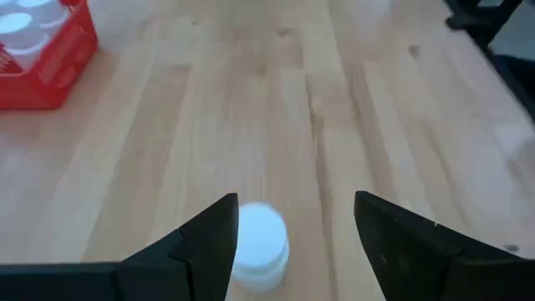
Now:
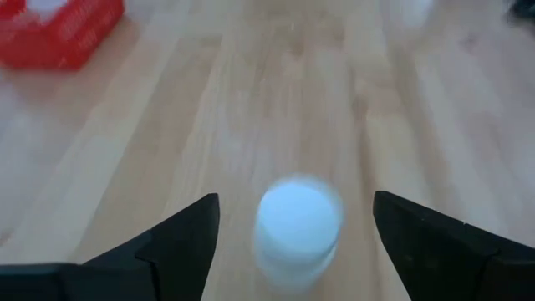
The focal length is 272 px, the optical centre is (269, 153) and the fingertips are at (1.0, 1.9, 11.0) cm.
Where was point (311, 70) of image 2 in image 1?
[273, 91]
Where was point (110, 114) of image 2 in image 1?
[95, 145]
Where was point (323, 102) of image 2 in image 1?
[284, 121]
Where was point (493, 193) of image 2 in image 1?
[432, 193]
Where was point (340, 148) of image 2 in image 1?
[300, 162]
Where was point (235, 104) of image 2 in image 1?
[207, 128]
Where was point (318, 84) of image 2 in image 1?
[279, 105]
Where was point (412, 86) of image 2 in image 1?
[363, 98]
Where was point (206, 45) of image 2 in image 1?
[178, 73]
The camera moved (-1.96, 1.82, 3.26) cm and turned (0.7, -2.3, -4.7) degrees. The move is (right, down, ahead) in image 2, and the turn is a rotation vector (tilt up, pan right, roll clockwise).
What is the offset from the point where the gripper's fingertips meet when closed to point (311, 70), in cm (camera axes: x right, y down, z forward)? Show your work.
In image 1: (273, 91)
Lens distortion: small
With the camera's turn undone = (273, 91) rotated by (-0.7, 2.3, 4.7) degrees = (289, 95)
Disparity in y = 95 - 70 = 25 px
Pixels from centre = 95 - 153 = -58 px
Depth = (focal length * move down - pixels from centre * move ahead) / disparity = (272 * 1.82 - (-58) * 3.26) / 25 = (495.04 - (-189.08)) / 25 = 684.12 / 25 = 27.4 cm
Right of the camera = (x - centre x) * depth / focal length = (311 - 269) * 27.4 / 272 = 4.2 cm
Down from the camera = (y - centre y) * depth / focal length = (70 - 153) * 27.4 / 272 = -8.4 cm
Offset = (right, down, depth) - fingertips = (4.2, -8.4, 27.4) - (1.0, 1.9, 11.0) = (3.2, -10.3, 16.4) cm
Between the fingers? no
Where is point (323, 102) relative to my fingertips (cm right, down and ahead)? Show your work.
In image 1: (284, 121)
Lens distortion: small
With the camera's turn undone = (284, 121) rotated by (-0.7, 2.3, 4.7) degrees = (297, 126)
Disparity in x = 297 - 323 = -26 px
Pixels from centre = 297 - 269 = 28 px
Depth = (focal length * move right - pixels from centre * move ahead) / disparity = (272 * (-1.96) - 28 * 3.26) / (-26) = (-533.12 - 91.28) / (-26) = -624.4 / (-26) = 24.0 cm
Right of the camera = (x - centre x) * depth / focal length = (323 - 269) * 24.0 / 272 = 4.8 cm
Down from the camera = (y - centre y) * depth / focal length = (102 - 153) * 24.0 / 272 = -4.5 cm
Offset = (right, down, depth) - fingertips = (4.8, -4.5, 24.0) - (1.0, 1.9, 11.0) = (3.8, -6.4, 13.0) cm
Between the fingers? no
